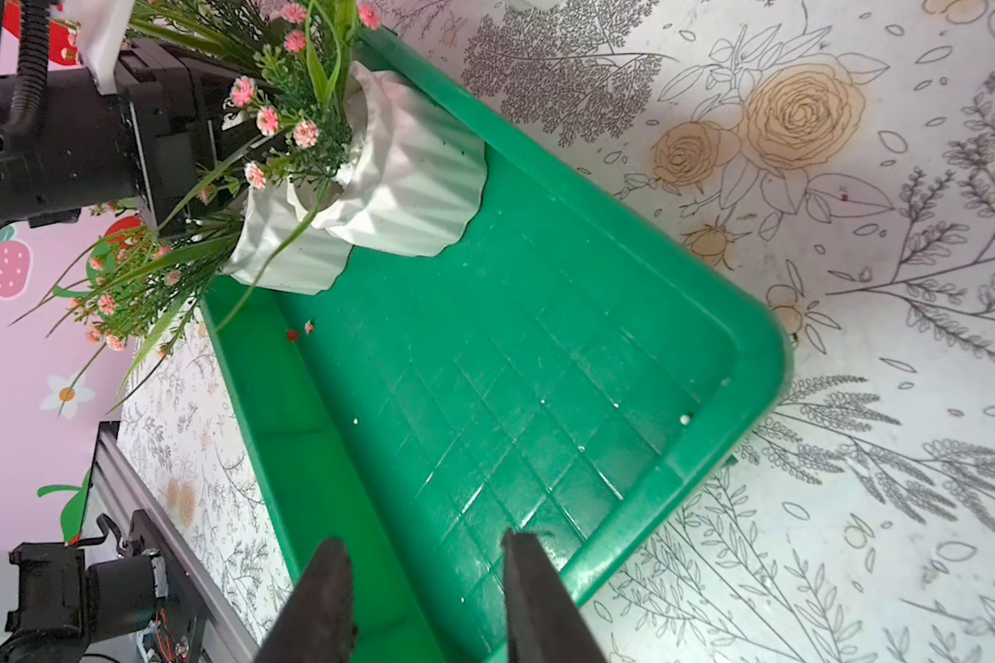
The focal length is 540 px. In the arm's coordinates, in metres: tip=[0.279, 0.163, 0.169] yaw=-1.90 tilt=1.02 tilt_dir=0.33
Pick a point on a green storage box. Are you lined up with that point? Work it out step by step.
Green storage box: at (499, 378)
Spot straight below the gripper: (659, 516)
Gap right in the image ≈ -0.103 m
Gap up in the image ≈ 0.047 m
Image right, in the arm's axes = (cos(yaw), sin(yaw)) = (cos(-1.90), sin(-1.90)) = (-0.323, -0.946)
Image up, in the arm's axes = (-sin(yaw), cos(yaw)) = (0.946, -0.323)
Move = gap right * image right + gap up * image up = -0.103 * (-0.323, -0.946) + 0.047 * (0.946, -0.323) = (0.078, 0.082) m
Goal = tip + move = (0.279, 0.163) + (0.078, 0.082) = (0.357, 0.245) m
Distance to move = sqrt(0.078^2 + 0.082^2) = 0.113 m
Lined up (within 0.02 m)? 0.113 >= 0.02, so no
